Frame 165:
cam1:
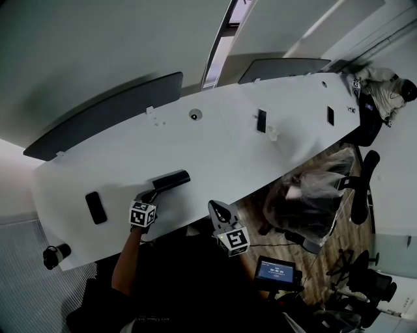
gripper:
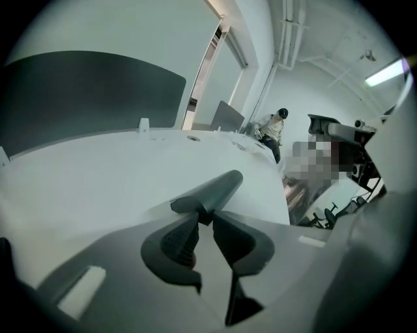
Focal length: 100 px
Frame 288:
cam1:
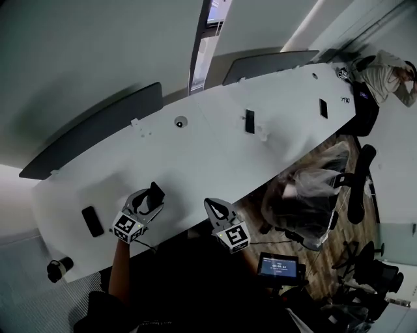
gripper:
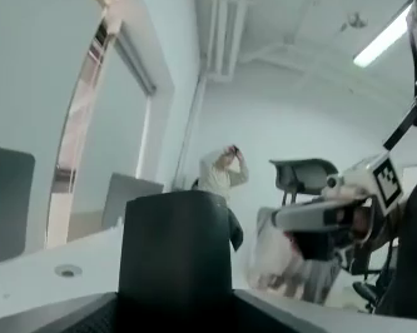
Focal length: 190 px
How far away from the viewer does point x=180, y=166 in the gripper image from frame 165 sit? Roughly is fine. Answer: roughly 25 cm
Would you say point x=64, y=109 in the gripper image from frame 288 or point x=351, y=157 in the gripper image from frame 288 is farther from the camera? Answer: point x=351, y=157 in the gripper image from frame 288
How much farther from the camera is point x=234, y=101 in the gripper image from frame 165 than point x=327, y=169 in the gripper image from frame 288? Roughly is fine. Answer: 56 cm
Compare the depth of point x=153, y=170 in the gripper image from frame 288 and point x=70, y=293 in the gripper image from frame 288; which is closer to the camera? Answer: point x=70, y=293 in the gripper image from frame 288
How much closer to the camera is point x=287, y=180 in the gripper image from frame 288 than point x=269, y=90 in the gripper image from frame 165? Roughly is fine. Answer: 102 cm
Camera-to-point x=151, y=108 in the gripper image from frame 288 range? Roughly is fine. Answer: roughly 151 cm
